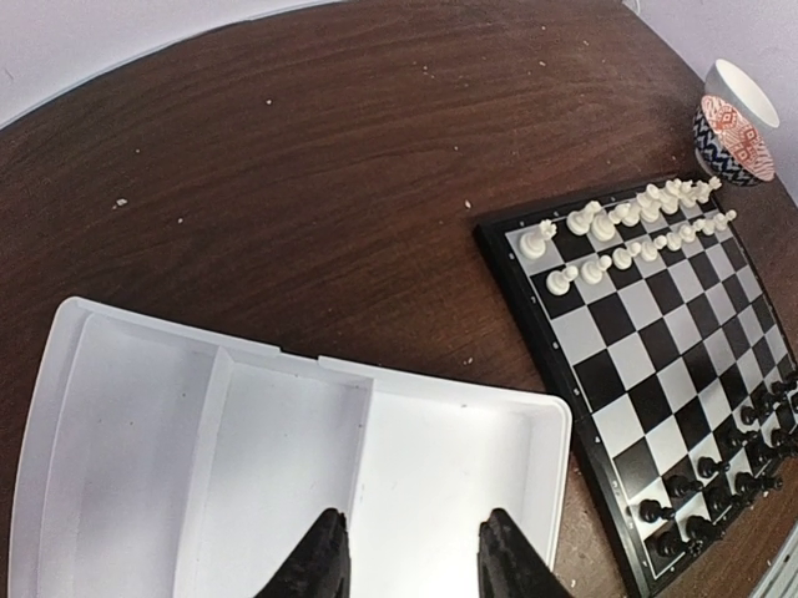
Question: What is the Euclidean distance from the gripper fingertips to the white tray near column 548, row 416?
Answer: 14.9cm

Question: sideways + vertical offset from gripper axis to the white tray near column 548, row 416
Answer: right: 7.5cm, then down: 5.8cm

